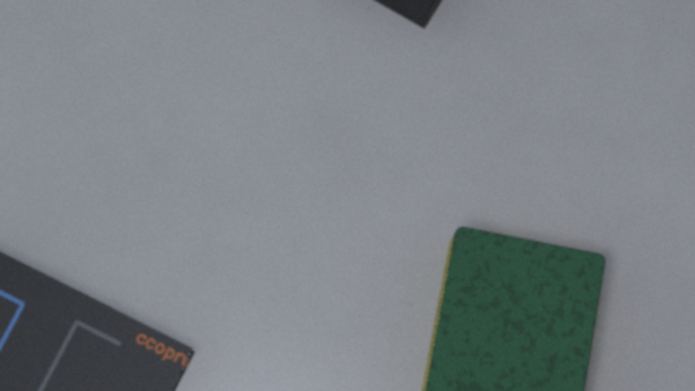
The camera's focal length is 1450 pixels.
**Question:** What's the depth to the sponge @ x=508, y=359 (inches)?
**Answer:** about 25.9 inches

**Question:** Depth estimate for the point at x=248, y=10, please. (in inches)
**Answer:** about 28.8 inches

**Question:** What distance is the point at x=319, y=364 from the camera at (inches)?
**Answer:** about 27.4 inches

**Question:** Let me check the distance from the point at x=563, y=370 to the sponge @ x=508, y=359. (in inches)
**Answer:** about 1.0 inches

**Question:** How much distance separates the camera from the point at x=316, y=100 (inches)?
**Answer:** about 28.5 inches

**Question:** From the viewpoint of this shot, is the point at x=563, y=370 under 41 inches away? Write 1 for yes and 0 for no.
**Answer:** 1

